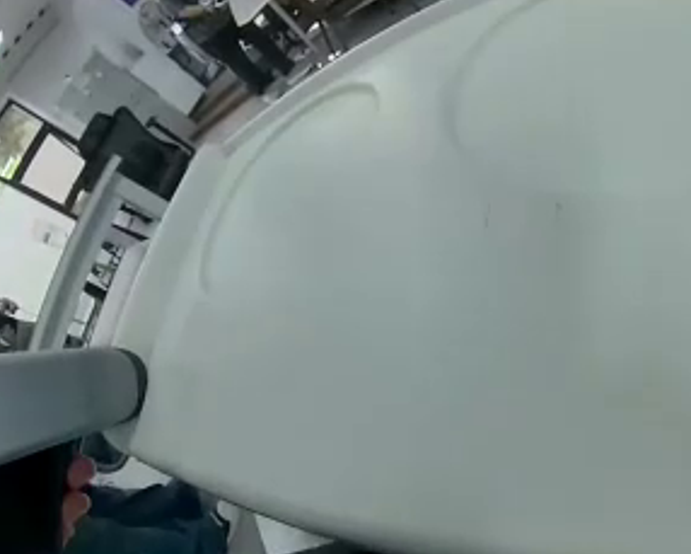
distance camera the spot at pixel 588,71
2.9in.
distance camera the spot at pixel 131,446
5.3in.
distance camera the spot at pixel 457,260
3.4in.
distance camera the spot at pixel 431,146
4.2in.
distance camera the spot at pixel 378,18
104.1in.
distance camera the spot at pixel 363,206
4.5in.
